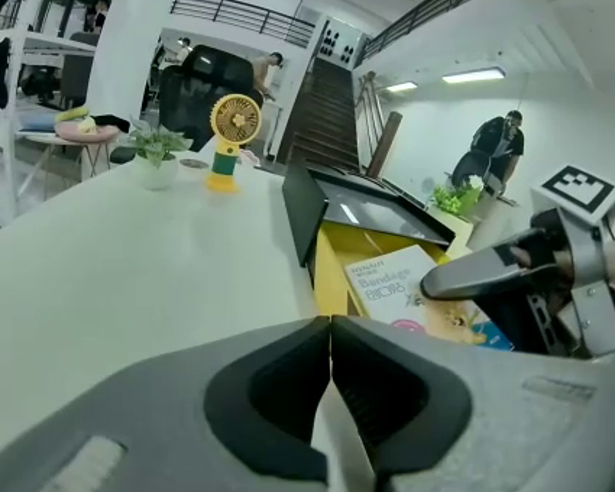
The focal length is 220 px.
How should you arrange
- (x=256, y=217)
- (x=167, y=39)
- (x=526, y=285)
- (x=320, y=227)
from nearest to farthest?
(x=526, y=285), (x=320, y=227), (x=256, y=217), (x=167, y=39)

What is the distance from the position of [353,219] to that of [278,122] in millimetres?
2979

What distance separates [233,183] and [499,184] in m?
2.495

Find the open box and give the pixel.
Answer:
(340, 264)

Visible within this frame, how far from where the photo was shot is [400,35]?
2.837m

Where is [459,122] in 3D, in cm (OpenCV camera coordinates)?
(257.0, -204.4, 279.6)

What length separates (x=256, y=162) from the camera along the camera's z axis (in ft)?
3.414

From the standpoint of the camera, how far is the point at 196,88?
814 mm

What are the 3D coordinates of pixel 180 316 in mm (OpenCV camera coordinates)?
(-90, 52, 147)

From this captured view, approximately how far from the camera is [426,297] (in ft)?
0.529

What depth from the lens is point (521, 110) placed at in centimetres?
170.3

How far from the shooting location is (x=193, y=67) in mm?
754

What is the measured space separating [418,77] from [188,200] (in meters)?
5.242

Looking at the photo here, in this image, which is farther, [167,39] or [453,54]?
[167,39]

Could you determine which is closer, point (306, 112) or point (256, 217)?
point (256, 217)

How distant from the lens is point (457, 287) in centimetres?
14.1

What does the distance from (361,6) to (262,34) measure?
10.048 feet

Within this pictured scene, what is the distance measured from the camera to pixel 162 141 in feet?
0.775
